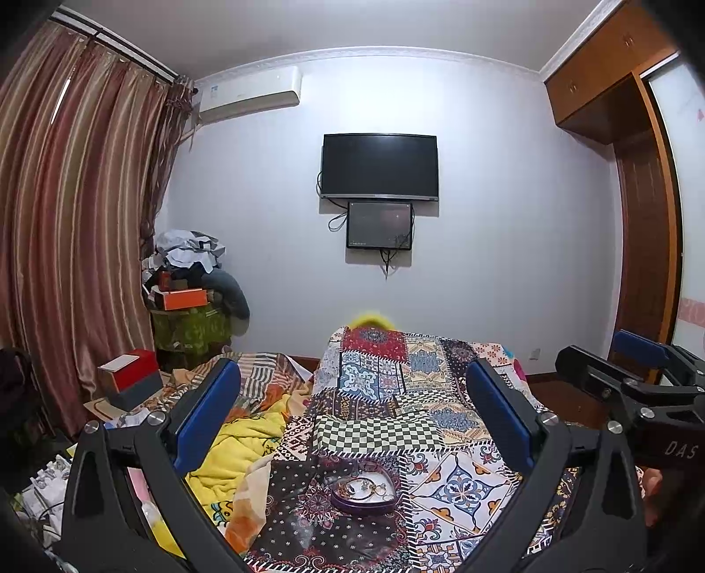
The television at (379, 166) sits 156 cm from the camera.
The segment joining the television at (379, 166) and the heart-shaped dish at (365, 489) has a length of 162 cm.
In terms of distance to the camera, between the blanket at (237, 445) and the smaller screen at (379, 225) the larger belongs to the smaller screen.
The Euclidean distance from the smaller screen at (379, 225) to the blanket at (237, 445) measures 138 cm.
